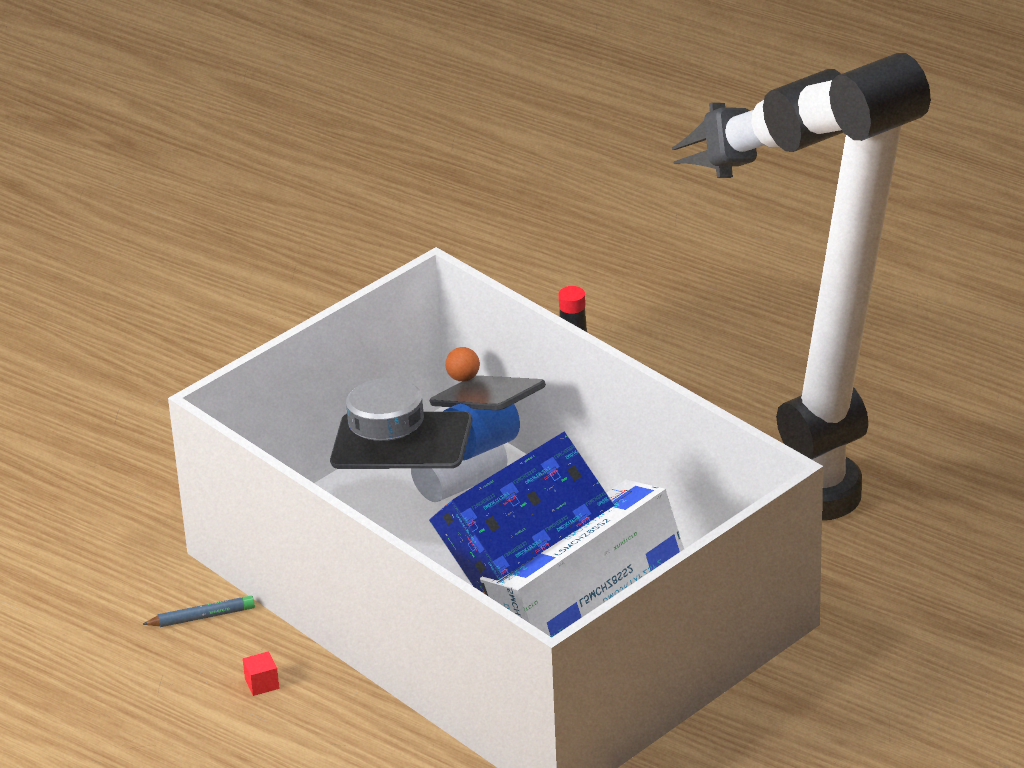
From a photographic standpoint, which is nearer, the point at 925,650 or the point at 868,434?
the point at 925,650

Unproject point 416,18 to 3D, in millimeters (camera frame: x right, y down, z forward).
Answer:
(-135, -517, 4731)

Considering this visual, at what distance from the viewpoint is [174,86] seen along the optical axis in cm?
460.8

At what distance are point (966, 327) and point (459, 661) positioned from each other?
0.948m

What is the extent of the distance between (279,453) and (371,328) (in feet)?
0.585

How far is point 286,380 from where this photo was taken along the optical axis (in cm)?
377.1

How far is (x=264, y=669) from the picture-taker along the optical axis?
358.2 centimetres

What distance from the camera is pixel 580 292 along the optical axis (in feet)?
12.377

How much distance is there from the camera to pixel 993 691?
355.4cm

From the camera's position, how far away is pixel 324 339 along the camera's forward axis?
3.788m

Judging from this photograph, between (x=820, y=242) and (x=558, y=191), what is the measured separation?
35.8 cm

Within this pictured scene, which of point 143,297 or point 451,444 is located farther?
point 143,297

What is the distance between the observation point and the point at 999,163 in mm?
4373

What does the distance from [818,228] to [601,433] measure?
2.049ft

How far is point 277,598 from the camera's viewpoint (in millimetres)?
3680

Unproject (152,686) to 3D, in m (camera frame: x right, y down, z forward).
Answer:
(-0.388, 0.327, 3.612)
